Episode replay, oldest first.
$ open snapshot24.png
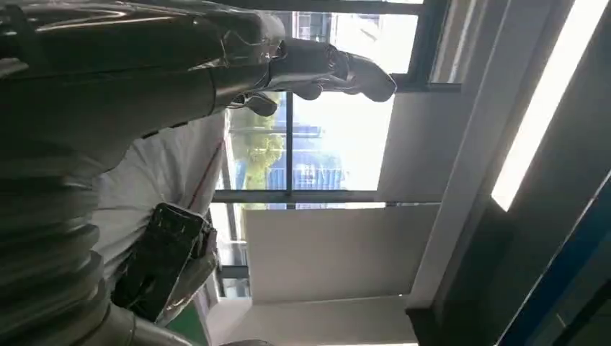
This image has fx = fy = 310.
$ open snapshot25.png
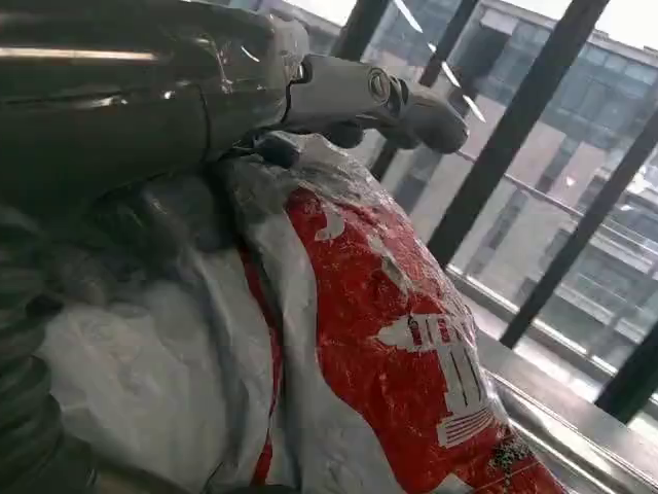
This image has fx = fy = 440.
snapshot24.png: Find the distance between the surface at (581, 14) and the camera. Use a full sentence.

By my estimate, the surface at (581, 14) is 1.46 m from the camera.

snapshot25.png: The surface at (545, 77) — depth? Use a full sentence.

The estimated depth of the surface at (545, 77) from the camera is 2.18 m.

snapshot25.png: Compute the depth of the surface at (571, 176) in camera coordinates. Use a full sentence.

The surface at (571, 176) sits 2.20 m from the camera.

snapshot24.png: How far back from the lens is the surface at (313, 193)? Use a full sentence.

By my estimate, the surface at (313, 193) is 4.04 m from the camera.

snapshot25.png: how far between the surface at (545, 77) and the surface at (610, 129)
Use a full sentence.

As the crow flies, the surface at (545, 77) to the surface at (610, 129) is 0.41 m.

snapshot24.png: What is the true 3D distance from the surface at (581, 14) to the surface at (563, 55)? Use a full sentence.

The real-world distance between the surface at (581, 14) and the surface at (563, 55) is approximately 0.19 m.

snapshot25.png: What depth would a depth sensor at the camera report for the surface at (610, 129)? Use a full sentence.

The distance between the lens and the surface at (610, 129) is 2.10 m.

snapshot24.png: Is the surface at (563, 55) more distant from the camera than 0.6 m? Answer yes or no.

Yes.

